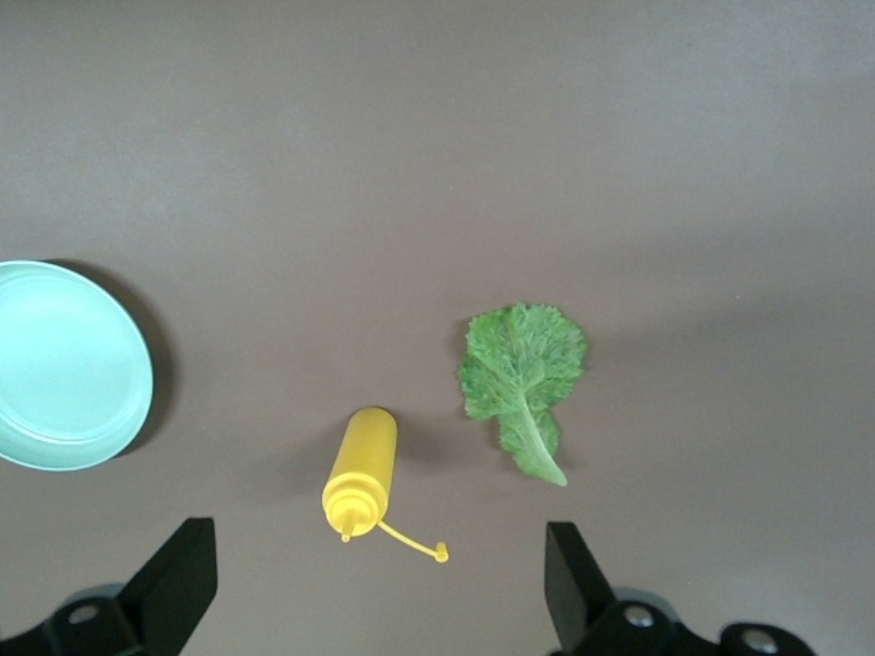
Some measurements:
> From the camera's view, which side of the gripper is the green lettuce leaf not on, left or right?
left
> Starting a slow upward pan at the bottom of the picture, which would a viewer see before the other: the green lettuce leaf or the yellow squeeze bottle at <356, 494>?
the yellow squeeze bottle
> If this photo were flipped upside down, would the yellow squeeze bottle at <356, 494> appear below the green lettuce leaf?
no
> Without any mirroring error, which side of the gripper does the green lettuce leaf show up on in the camera image, right or left?
right
